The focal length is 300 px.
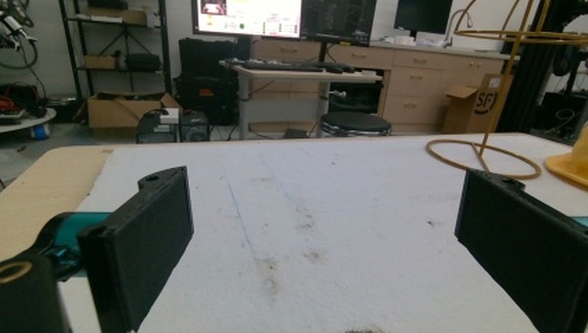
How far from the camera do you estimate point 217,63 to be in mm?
2774

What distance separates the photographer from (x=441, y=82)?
2966 mm

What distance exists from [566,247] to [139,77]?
3.21 meters

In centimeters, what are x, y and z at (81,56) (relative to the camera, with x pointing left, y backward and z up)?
(190.5, -266.9, 98.9)

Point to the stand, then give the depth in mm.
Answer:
[479, 150], 512 mm

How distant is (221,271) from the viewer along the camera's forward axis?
0.673 ft

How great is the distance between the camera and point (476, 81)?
3.04 metres

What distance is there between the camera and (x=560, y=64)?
3124 mm

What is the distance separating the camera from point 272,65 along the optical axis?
5.271ft

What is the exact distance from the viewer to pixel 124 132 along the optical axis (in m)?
2.29

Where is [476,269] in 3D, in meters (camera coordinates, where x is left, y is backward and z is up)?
(-0.137, -0.225, -0.078)

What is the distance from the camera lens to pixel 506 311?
190mm

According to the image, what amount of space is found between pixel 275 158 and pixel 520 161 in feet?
1.28

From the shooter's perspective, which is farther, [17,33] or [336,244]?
[17,33]

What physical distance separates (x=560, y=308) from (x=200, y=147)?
0.42 meters

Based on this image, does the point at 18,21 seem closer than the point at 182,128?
No

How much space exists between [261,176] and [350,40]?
1.82 meters
